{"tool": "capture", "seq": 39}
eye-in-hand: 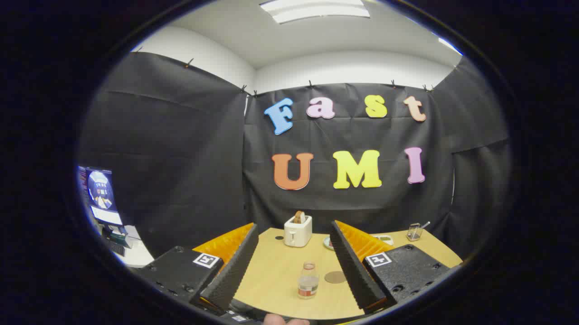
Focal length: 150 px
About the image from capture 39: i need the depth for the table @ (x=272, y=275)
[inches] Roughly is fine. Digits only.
18
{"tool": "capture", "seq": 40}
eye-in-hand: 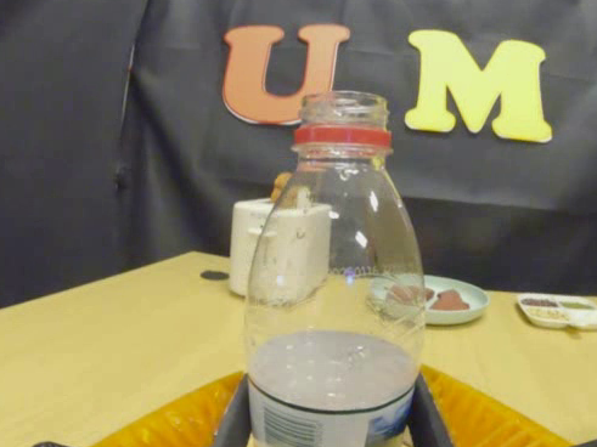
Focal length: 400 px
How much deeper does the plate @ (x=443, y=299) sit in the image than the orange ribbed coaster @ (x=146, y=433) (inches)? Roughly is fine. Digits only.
19
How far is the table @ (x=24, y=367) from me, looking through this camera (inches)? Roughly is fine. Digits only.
12
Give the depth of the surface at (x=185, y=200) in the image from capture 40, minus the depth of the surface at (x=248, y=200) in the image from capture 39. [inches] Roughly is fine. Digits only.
-8
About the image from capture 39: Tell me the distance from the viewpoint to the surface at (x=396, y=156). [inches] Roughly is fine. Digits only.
35
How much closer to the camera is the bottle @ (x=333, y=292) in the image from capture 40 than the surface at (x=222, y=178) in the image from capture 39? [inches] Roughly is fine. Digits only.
35
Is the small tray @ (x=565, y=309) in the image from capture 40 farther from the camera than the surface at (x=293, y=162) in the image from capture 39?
No
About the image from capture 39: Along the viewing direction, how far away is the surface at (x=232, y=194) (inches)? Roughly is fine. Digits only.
40
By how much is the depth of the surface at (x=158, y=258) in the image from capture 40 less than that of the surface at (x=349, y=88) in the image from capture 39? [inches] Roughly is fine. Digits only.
5
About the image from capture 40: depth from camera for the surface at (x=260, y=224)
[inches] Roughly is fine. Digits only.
22
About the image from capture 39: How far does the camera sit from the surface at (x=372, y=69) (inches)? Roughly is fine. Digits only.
47
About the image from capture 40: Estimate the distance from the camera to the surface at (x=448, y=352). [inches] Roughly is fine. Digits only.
17
